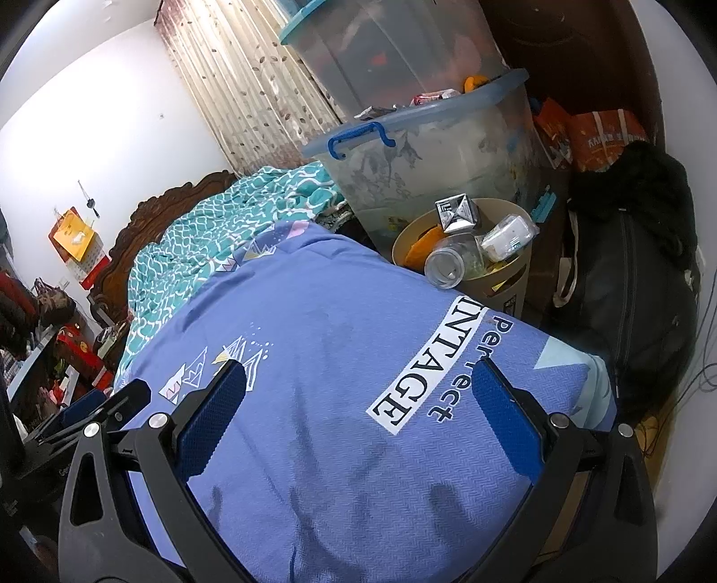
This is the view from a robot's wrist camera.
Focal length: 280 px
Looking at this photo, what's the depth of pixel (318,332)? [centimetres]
31.7 centimetres
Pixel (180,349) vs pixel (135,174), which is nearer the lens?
Pixel (180,349)
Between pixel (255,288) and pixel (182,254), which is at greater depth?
Pixel (182,254)
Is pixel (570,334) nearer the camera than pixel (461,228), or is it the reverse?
Pixel (461,228)
